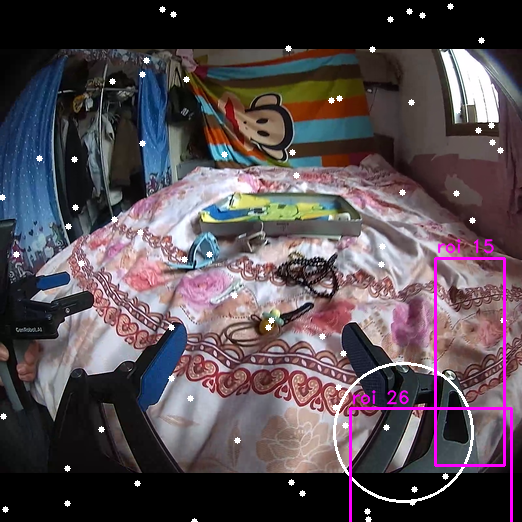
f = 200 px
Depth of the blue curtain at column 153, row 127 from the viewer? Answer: 0.983m
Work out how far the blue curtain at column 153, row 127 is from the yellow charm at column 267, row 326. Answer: 1.505m
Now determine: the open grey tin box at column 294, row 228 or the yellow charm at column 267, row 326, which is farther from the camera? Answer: The open grey tin box
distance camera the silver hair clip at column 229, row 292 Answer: 0.273m
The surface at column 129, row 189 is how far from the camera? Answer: 1.083m
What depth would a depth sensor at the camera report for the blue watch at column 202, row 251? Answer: 0.376m
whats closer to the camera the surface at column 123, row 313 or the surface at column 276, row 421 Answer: The surface at column 276, row 421
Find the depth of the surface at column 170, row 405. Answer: 0.117m
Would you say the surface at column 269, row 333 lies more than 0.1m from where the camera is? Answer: Yes
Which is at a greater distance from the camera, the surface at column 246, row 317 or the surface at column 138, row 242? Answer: The surface at column 138, row 242
